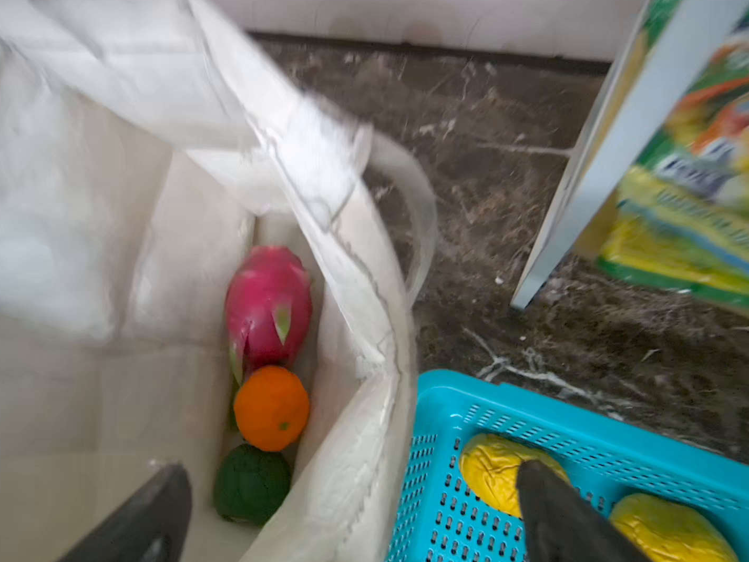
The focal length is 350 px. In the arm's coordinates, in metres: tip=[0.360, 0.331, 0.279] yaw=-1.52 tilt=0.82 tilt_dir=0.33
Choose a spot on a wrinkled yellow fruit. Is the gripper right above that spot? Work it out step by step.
Wrinkled yellow fruit: at (492, 457)
Going straight down, the gripper lands at: (419, 427)
Error right in the picture ≈ 0.053 m
Error up in the picture ≈ -0.021 m
Picture right, in the arm's axes = (cos(yaw), sin(yaw)) = (cos(-1.52), sin(-1.52)) = (0.051, -0.999)
Picture up, in the arm's axes = (-sin(yaw), cos(yaw)) = (0.999, 0.051)
Move = error right × picture right + error up × picture up = 0.053 × (0.051, -0.999) + (-0.021) × (0.999, 0.051) = (-0.018, -0.054) m
New position = tip + move = (0.360, 0.331) + (-0.018, -0.054) = (0.342, 0.277) m
Distance to move = √((-0.018)² + (-0.054)²) = 0.057 m
Lined up (within 0.02 m)? 0.057 ≥ 0.02, so no
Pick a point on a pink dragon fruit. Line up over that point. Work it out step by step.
Pink dragon fruit: at (268, 301)
Going straight down, the gripper lands at: (419, 427)
Error right in the picture ≈ -0.128 m
Error up in the picture ≈ 0.100 m
Picture right, in the arm's axes = (cos(yaw), sin(yaw)) = (cos(-1.52), sin(-1.52)) = (0.051, -0.999)
Picture up, in the arm's axes = (-sin(yaw), cos(yaw)) = (0.999, 0.051)
Move = error right × picture right + error up × picture up = -0.128 × (0.051, -0.999) + 0.100 × (0.999, 0.051) = (0.093, 0.133) m
New position = tip + move = (0.360, 0.331) + (0.093, 0.133) = (0.453, 0.464) m
Distance to move = √(0.093² + 0.133²) = 0.162 m
Lined up already (within 0.02 m)? 0.162 ≥ 0.02, so no
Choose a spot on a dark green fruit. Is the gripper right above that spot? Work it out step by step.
Dark green fruit: at (254, 474)
Going straight down, the gripper lands at: (419, 427)
Error right in the picture ≈ -0.146 m
Error up in the picture ≈ -0.039 m
Picture right, in the arm's axes = (cos(yaw), sin(yaw)) = (cos(-1.52), sin(-1.52)) = (0.051, -0.999)
Picture up, in the arm's axes = (-sin(yaw), cos(yaw)) = (0.999, 0.051)
Move = error right × picture right + error up × picture up = -0.146 × (0.051, -0.999) + (-0.039) × (0.999, 0.051) = (-0.046, 0.144) m
New position = tip + move = (0.360, 0.331) + (-0.046, 0.144) = (0.314, 0.475) m
Distance to move = √((-0.046)² + 0.144²) = 0.151 m
Lined up (within 0.02 m)? 0.151 ≥ 0.02, so no
